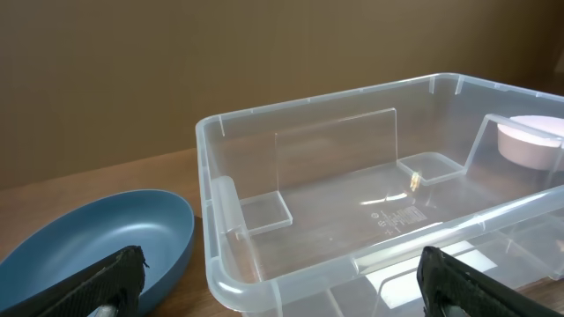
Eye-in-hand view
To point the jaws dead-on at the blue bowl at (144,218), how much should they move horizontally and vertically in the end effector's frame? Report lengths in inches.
7.5 inches to the left / 6.8 inches down
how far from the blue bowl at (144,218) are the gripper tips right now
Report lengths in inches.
~13.9 inches
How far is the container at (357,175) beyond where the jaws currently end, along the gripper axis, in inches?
~12.7 inches
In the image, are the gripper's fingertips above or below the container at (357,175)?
Below
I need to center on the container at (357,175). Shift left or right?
Right
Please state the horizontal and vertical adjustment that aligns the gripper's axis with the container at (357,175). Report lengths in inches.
4.6 inches to the right / 5.9 inches down
